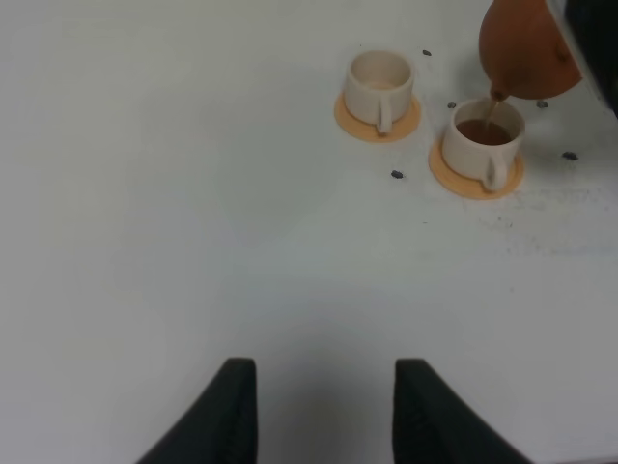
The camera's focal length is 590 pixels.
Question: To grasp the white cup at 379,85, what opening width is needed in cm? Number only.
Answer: 5.7

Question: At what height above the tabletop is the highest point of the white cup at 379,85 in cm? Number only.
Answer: 5.1

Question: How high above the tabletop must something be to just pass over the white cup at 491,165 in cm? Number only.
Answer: 4.0

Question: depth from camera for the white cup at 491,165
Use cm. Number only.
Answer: 46.4

